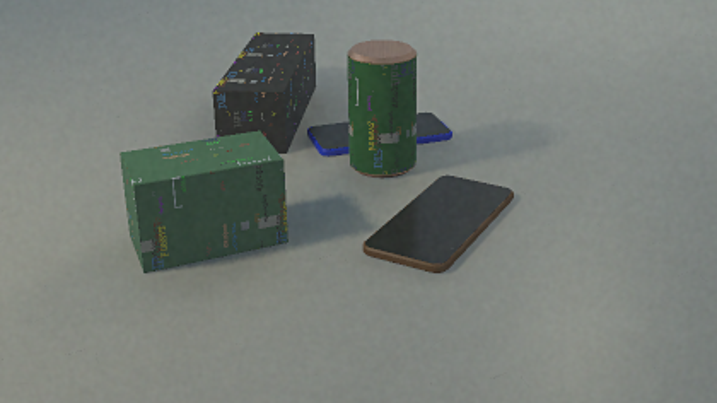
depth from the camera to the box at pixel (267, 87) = 92.7 cm
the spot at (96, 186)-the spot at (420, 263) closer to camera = The spot at (420, 263)
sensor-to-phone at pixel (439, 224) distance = 78.3 cm
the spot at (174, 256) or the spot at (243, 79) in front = The spot at (174, 256)
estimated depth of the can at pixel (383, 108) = 85.3 cm
